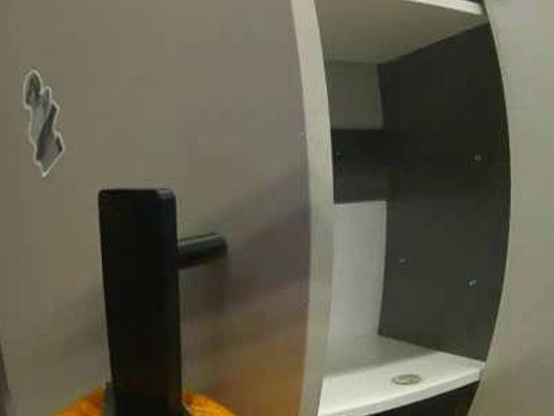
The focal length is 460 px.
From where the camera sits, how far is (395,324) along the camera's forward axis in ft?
2.15

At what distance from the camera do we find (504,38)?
1.255ft

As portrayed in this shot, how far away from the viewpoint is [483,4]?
0.40 m

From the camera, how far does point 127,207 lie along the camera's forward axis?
11.2 centimetres

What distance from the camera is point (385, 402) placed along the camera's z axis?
15.95 inches

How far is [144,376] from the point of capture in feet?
0.37

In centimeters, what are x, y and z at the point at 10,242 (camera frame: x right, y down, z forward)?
(-15.6, 2.5, 22.9)

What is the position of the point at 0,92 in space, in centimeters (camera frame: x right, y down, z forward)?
(-16.3, -8.1, 22.3)

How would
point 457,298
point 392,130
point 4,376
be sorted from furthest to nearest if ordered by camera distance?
point 392,130 → point 457,298 → point 4,376

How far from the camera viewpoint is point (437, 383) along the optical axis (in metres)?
0.43

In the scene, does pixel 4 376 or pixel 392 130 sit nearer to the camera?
pixel 4 376

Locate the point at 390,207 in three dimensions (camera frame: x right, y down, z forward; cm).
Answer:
(17.4, 0.0, 66.9)

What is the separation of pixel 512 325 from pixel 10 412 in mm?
465

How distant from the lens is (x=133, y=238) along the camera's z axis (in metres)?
0.11

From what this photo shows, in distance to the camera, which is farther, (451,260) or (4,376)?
(451,260)

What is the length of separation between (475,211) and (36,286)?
450mm

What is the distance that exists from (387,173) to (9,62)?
0.56 m

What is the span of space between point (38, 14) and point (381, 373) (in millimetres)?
525

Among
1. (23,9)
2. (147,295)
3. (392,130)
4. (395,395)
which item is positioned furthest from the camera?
(392,130)

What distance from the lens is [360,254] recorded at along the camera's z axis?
676 mm

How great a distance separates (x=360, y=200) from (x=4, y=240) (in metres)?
0.52

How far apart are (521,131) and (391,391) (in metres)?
0.32

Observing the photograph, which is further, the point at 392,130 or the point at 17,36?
the point at 392,130
